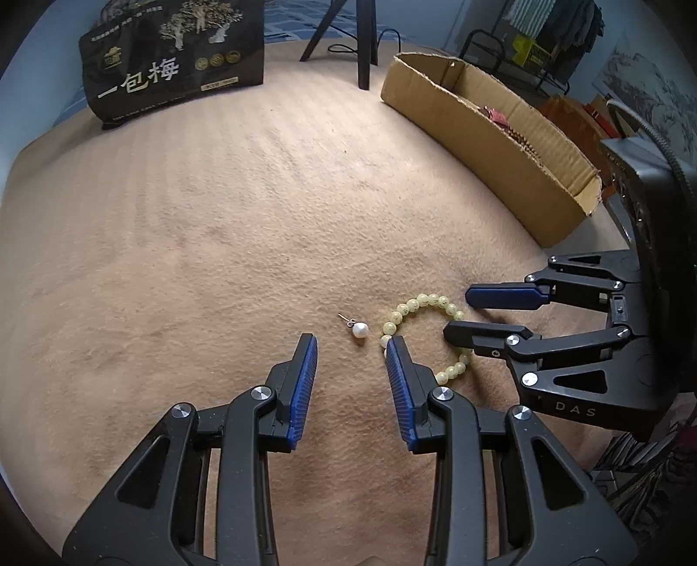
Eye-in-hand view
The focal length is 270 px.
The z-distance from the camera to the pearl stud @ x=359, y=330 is 15 centimeters.
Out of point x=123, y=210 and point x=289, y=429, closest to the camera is point x=289, y=429.
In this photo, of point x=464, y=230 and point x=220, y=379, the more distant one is point x=464, y=230.
